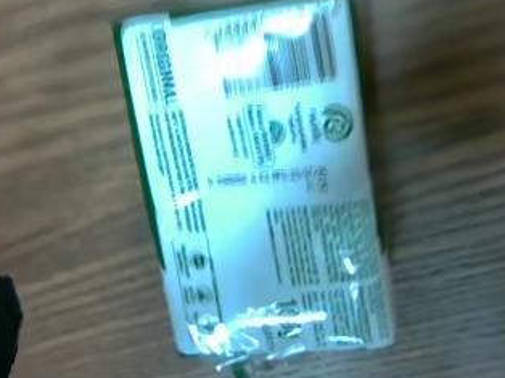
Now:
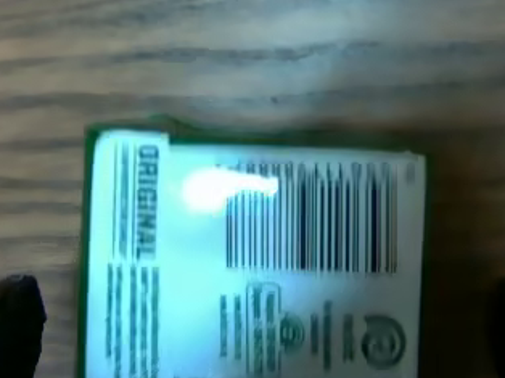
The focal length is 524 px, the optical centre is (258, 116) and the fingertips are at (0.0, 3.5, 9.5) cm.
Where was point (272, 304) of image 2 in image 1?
[261, 116]
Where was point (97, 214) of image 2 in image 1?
[133, 83]
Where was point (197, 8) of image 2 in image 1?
out of view
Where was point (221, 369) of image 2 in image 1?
[236, 165]
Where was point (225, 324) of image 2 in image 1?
[233, 135]
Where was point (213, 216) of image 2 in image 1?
[210, 66]
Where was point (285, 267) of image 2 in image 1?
[264, 89]
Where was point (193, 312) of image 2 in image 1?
[211, 133]
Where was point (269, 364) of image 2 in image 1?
[267, 155]
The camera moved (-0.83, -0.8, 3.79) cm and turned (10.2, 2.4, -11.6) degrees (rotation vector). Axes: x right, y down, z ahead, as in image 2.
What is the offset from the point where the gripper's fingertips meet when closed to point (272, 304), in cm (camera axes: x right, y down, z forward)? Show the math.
In image 1: (261, 116)
Lens distortion: small
Corrected for the turn = (261, 116) rotated by (-10.2, -2.4, 11.6) degrees = (229, 208)
Disparity in y = 208 - 304 = -96 px
Pixels from centre = 208 - 116 = 92 px
Depth = (focal length * move down - pixels from centre * move ahead) / disparity = (524 * (-0.8) - 92 * 3.79) / (-96) = (-419.2 - 348.68) / (-96) = -767.88 / (-96) = 8.0 cm
Right of the camera = (x - centre x) * depth / focal length = (272 - 258) * 8.0 / 524 = 0.2 cm
Down from the camera = (y - centre y) * depth / focal length = (304 - 116) * 8.0 / 524 = 2.9 cm
Offset = (right, down, depth) - fingertips = (0.2, 2.9, 8.0) - (0.0, 3.5, 9.5) = (0.2, -0.6, -1.5) cm
Between the fingers? maybe
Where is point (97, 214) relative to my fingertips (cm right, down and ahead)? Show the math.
In image 1: (133, 83)
Lens distortion: small
Corrected for the turn = (133, 83) rotated by (-10.2, -2.4, 11.6) degrees = (109, 149)
Disparity in y = 149 - 214 = -65 px
Pixels from centre = 149 - 116 = 33 px
Depth = (focal length * move down - pixels from centre * move ahead) / disparity = (524 * (-0.8) - 33 * 3.79) / (-65) = (-419.2 - 125.07) / (-65) = -544.27 / (-65) = 8.4 cm
Right of the camera = (x - centre x) * depth / focal length = (97 - 258) * 8.4 / 524 = -2.6 cm
Down from the camera = (y - centre y) * depth / focal length = (214 - 116) * 8.4 / 524 = 1.6 cm
Offset = (right, down, depth) - fingertips = (-2.6, 1.6, 8.4) - (0.0, 3.5, 9.5) = (-2.6, -1.9, -1.1) cm
Between the fingers? no
